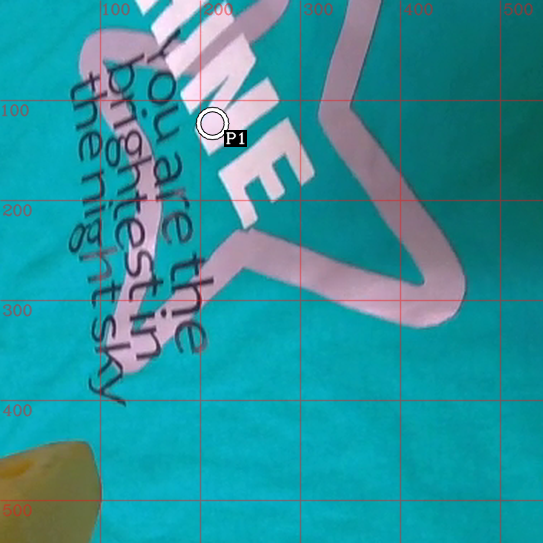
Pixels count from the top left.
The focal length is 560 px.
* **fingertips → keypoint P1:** 135 millimetres.
